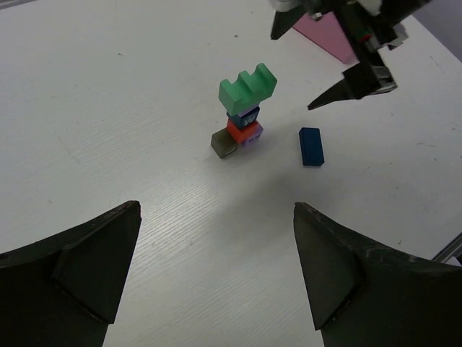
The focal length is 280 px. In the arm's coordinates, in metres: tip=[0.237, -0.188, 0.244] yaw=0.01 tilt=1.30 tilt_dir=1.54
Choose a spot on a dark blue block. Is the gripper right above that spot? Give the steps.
Dark blue block: at (241, 122)
Going straight down, the gripper lands at: (191, 262)
Error right in the picture ≈ 0.049 m
Error up in the picture ≈ 0.161 m
Picture right, in the arm's axes = (cos(yaw), sin(yaw)) = (cos(0.01), sin(0.01)) = (1.000, 0.010)
Picture up, in the arm's axes = (-sin(yaw), cos(yaw)) = (-0.010, 1.000)
Move = error right × picture right + error up × picture up = 0.049 × (1.000, 0.010) + 0.161 × (-0.010, 1.000) = (0.047, 0.161) m
New position = tip + move = (0.237, -0.188) + (0.047, 0.161) = (0.284, -0.027) m
Length of the move = √(0.047² + 0.161²) = 0.168 m
Lined up (within 0.02 m)? 0.168 ≥ 0.02, so no
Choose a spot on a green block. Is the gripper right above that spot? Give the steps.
Green block: at (254, 88)
Going straight down, the gripper lands at: (191, 262)
Error right in the picture ≈ 0.051 m
Error up in the picture ≈ 0.169 m
Picture right, in the arm's axes = (cos(yaw), sin(yaw)) = (cos(0.01), sin(0.01)) = (1.000, 0.010)
Picture up, in the arm's axes = (-sin(yaw), cos(yaw)) = (-0.010, 1.000)
Move = error right × picture right + error up × picture up = 0.051 × (1.000, 0.010) + 0.169 × (-0.010, 1.000) = (0.049, 0.170) m
New position = tip + move = (0.237, -0.188) + (0.049, 0.170) = (0.286, -0.018) m
Length of the move = √(0.049² + 0.170²) = 0.177 m
Lined up (within 0.02 m)? 0.177 ≥ 0.02, so no
